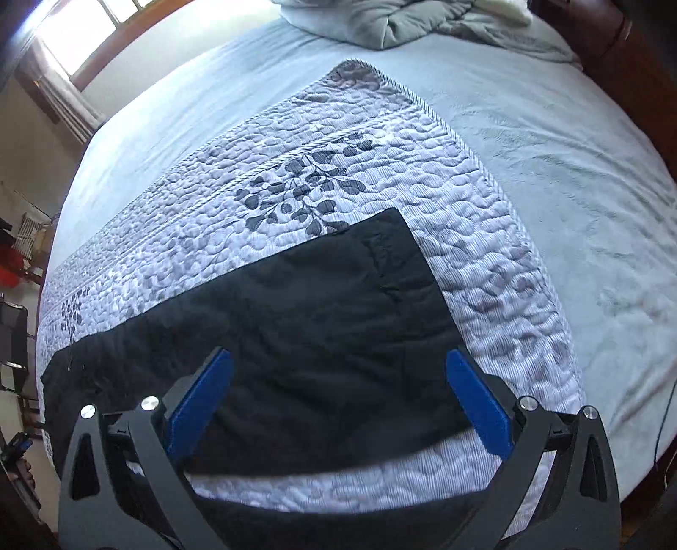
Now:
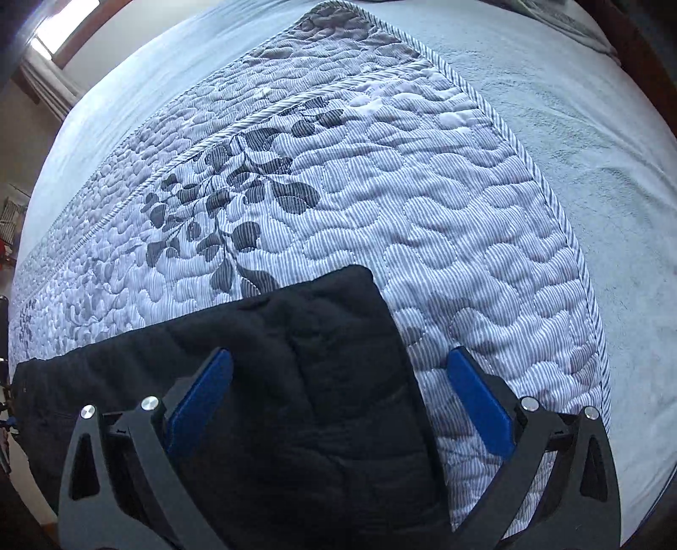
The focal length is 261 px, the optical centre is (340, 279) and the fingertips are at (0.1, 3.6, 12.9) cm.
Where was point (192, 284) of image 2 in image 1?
[291, 235]
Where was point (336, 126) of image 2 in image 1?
[369, 150]
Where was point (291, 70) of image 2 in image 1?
[332, 112]
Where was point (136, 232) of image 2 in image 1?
[231, 213]
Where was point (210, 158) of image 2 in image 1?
[289, 167]
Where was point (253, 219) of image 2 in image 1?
[330, 198]
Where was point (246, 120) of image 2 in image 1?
[310, 145]
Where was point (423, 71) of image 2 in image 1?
[415, 113]
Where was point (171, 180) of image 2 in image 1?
[258, 180]
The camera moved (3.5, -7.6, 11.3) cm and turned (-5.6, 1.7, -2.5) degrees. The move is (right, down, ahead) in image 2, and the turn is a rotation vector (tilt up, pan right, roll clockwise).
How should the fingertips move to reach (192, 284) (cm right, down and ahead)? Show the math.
In image 1: (291, 235)
Lens distortion: too large to triangulate
Estimated depth ≈ 14.0 cm
Right of the camera ≈ -8.9 cm
Down from the camera ≈ 0.3 cm
Offset = (right, down, depth) - fingertips = (-8.9, 0.3, 14.0) - (0.1, 3.6, 12.9) = (-9.0, -3.3, 1.1) cm
Between the fingers? no
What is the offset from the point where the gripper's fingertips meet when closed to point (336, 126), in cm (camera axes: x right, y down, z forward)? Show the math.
In image 1: (369, 150)
Lens distortion: too large to triangulate
Estimated depth ≈ 14.9 cm
Right of the camera ≈ -0.2 cm
Down from the camera ≈ -10.0 cm
Offset = (right, down, depth) - fingertips = (-0.2, -10.0, 14.9) - (0.1, 3.6, 12.9) = (-0.3, -13.6, 2.0) cm
Between the fingers? no
